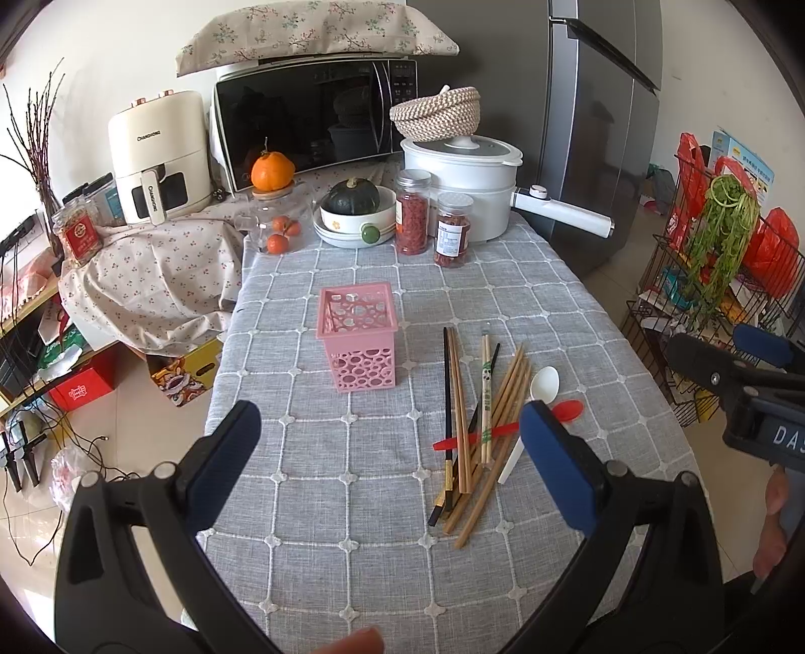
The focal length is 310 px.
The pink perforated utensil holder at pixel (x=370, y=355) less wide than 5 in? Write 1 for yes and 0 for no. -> 1
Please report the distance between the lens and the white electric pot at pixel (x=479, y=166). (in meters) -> 0.447 m.
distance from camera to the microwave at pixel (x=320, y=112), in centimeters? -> 52.5 cm.
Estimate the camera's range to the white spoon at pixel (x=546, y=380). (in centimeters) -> 32.8 cm.
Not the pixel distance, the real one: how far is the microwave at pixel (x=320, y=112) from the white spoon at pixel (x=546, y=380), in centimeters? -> 62.5 cm.
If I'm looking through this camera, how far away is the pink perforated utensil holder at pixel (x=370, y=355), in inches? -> 12.1 in.
